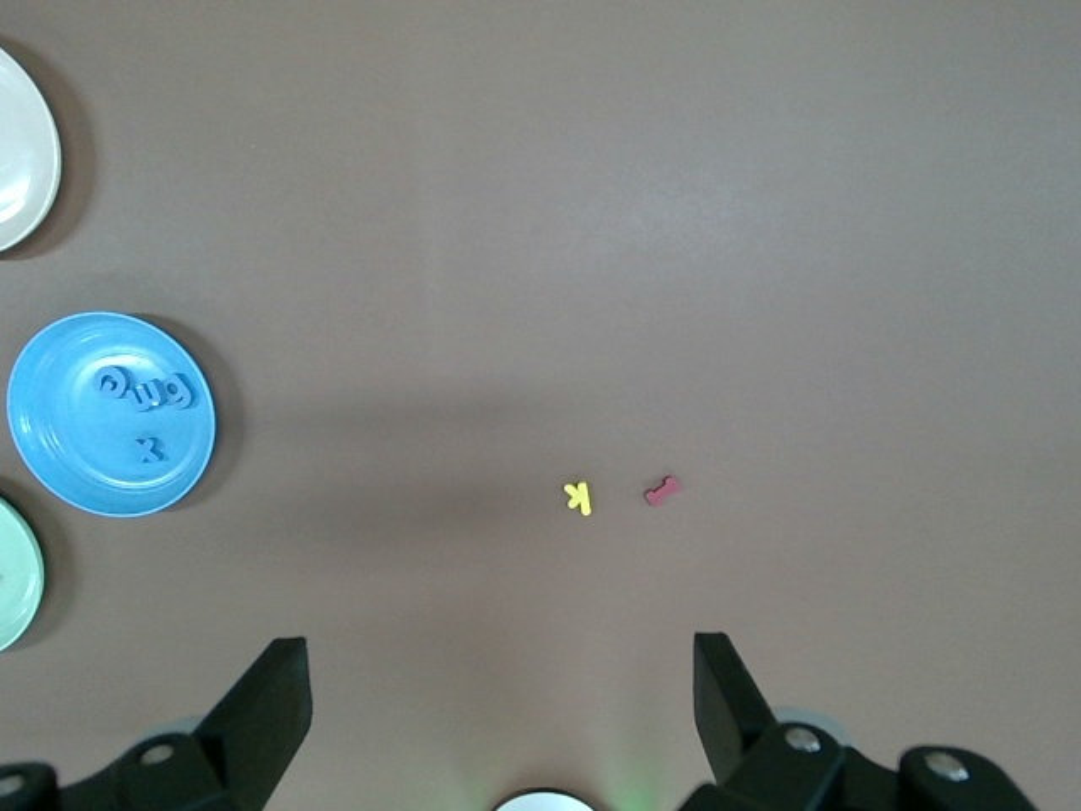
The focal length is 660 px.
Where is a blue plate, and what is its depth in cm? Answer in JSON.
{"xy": [110, 406], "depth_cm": 63.0}
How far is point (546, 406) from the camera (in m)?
0.631
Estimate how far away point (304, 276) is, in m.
0.614
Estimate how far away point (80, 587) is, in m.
0.675
